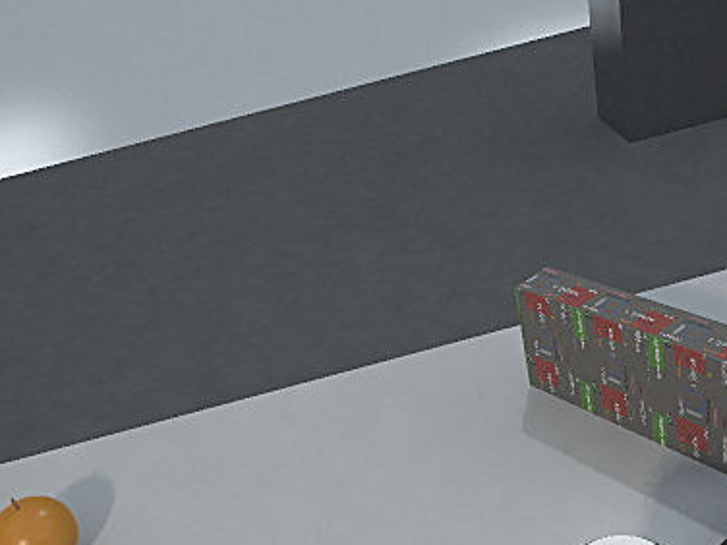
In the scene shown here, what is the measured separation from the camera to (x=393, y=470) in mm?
675

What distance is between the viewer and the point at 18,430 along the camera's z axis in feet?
8.645

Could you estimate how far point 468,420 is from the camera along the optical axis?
0.708 meters

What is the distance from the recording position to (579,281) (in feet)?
2.204

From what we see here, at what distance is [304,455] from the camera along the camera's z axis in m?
0.717

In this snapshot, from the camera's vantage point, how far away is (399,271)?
9.720 ft

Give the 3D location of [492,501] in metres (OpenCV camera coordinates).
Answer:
(0.092, 0.163, 0.621)

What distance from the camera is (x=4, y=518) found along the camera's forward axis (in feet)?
2.101

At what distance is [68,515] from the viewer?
65.6 cm

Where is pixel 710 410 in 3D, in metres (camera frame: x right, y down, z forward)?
(0.230, 0.091, 0.576)

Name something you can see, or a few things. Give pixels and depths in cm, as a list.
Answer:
- box (646,368): 60.7 cm
